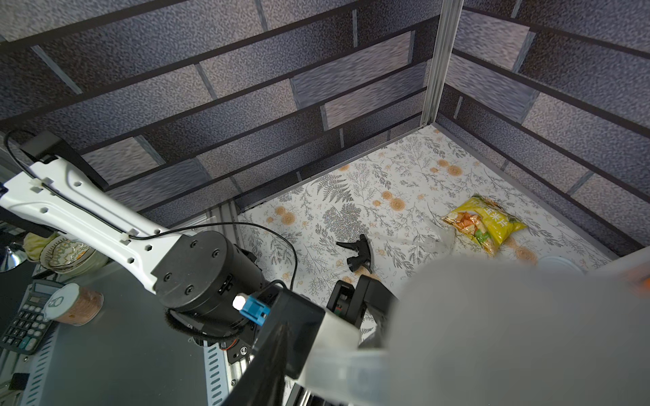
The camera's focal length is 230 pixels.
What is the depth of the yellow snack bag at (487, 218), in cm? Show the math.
Real size ~ 10.5 cm
Opposite edges: (472, 239), (498, 204)
Apparent size = sqrt((498 - 472)**2 + (239 - 204)**2) = 44 px
Distance = focal length * real size / apparent size = 230 * 10.5 / 44 = 54.9 cm
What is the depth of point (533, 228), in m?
0.529
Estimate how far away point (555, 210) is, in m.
0.557
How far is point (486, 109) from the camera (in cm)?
63.4
